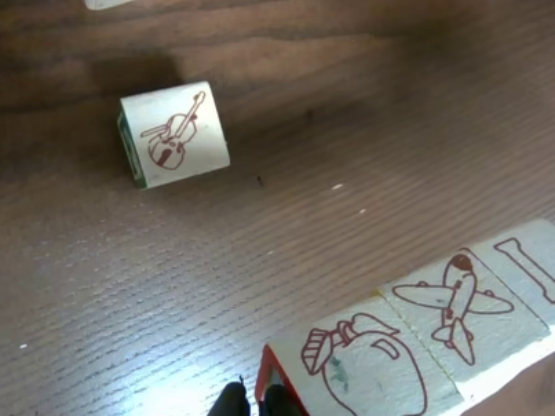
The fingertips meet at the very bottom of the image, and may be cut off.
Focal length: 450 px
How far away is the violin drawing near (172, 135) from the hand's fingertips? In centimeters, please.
I estimate 9.3 cm.

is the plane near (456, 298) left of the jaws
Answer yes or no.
No

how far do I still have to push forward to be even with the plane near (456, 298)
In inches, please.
The plane near (456, 298) is 0.6 in ahead.

